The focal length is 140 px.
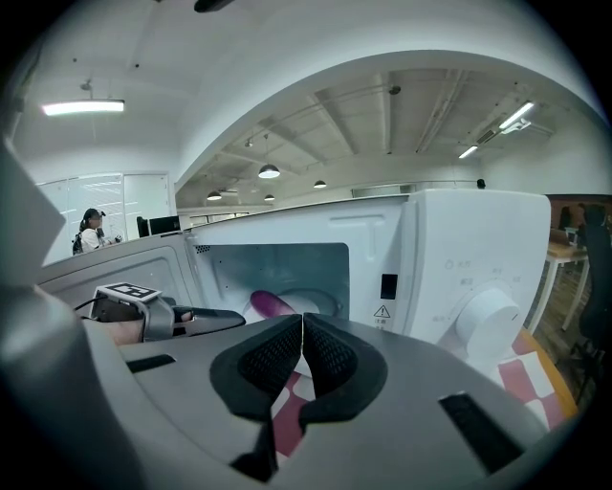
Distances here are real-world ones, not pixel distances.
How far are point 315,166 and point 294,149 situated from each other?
1458 mm

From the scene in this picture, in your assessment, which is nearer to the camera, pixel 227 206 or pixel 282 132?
pixel 282 132

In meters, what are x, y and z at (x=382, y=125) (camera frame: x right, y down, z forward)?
(2.207, -3.327, 3.156)

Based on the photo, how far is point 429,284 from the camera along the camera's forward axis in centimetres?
6.4

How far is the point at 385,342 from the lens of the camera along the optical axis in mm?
63

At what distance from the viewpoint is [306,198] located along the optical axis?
227.41 inches

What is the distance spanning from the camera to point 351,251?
4.28 inches

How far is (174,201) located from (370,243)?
12.265 ft

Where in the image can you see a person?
(92,230)

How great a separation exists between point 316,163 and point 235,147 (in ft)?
10.22

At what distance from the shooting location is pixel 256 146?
3.61 metres

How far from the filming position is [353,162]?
196.36 inches

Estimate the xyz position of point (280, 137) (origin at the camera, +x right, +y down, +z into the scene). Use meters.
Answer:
(-0.671, -2.857, 3.386)

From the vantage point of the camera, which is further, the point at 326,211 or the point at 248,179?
the point at 248,179

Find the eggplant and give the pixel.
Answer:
(273, 303)

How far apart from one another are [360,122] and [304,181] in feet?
10.06

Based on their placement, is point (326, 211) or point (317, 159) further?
point (317, 159)

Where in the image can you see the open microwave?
(459, 249)

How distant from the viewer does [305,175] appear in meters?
5.61

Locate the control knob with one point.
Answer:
(489, 322)

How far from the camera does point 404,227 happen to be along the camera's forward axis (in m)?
0.08
